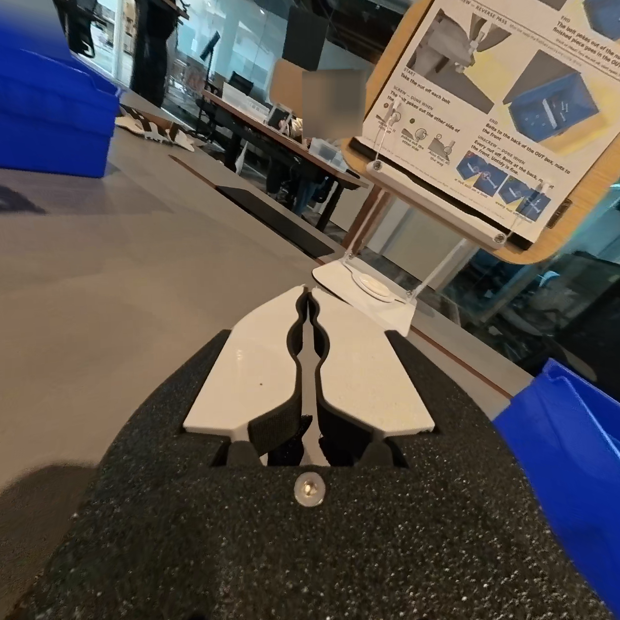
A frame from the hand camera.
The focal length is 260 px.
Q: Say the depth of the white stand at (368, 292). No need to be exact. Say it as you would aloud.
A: Forty-three centimetres
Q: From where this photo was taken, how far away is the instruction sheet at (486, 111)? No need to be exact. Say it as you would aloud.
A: Thirty-four centimetres
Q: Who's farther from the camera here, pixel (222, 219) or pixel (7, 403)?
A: Pixel (222, 219)
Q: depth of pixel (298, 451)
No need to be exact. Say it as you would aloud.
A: Seventeen centimetres
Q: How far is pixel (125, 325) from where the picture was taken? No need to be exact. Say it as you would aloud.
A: Eighteen centimetres
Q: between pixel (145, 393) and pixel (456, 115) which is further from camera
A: Pixel (456, 115)
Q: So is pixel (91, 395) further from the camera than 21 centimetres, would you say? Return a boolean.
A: False
